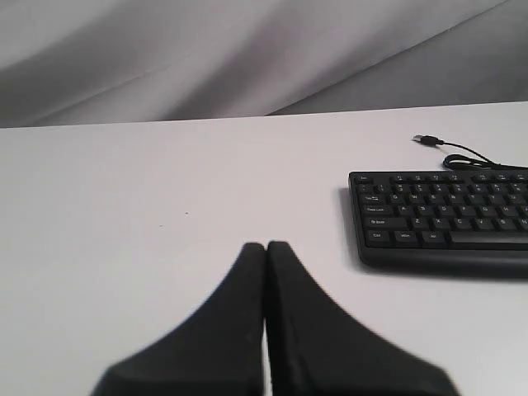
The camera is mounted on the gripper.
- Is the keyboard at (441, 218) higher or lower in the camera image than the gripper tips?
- higher
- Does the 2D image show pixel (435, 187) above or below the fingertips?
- above
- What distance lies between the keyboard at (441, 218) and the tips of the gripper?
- 12.0 inches
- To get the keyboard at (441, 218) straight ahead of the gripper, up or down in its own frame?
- down
